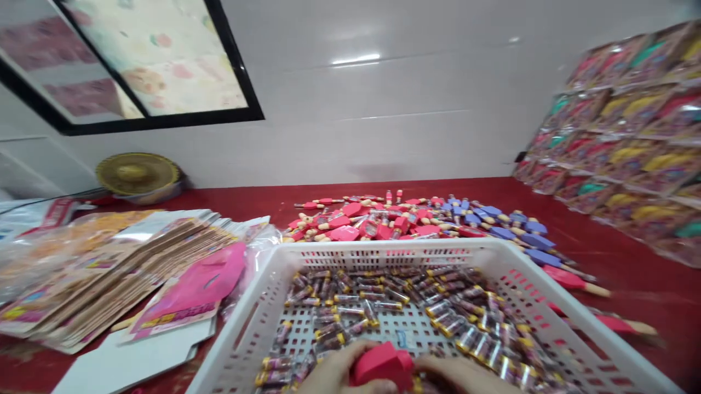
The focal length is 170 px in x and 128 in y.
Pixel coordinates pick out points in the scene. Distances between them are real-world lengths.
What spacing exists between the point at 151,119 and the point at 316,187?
43.15 inches

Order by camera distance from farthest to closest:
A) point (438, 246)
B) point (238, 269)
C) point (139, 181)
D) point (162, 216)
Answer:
point (139, 181)
point (162, 216)
point (238, 269)
point (438, 246)

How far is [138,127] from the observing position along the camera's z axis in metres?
1.094

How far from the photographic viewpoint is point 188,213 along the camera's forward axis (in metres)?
0.784

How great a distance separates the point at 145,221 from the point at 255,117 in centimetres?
83.8

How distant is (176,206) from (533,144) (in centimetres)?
233.0

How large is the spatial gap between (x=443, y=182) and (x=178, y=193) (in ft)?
6.350

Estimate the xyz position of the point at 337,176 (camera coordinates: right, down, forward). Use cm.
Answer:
(-8.1, -29.0, 182.5)

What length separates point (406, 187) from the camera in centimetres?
106.4

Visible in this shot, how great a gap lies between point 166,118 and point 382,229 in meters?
1.475

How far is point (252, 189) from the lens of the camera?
136.0 cm

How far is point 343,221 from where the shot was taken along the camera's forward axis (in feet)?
1.986

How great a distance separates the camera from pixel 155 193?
111.2cm

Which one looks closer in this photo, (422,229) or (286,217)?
(422,229)

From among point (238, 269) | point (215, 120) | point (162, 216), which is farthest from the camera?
point (215, 120)

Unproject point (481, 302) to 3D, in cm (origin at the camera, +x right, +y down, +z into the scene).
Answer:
(33.8, 34.7, 43.0)

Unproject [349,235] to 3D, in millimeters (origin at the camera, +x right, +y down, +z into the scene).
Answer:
(12, 149, 512)

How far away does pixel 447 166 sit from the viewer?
1.329m

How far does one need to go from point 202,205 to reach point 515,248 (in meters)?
1.617

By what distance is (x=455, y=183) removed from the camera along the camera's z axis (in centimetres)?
105.2

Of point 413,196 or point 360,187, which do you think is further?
point 360,187

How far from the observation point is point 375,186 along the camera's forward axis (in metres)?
1.155

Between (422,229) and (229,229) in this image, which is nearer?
(422,229)
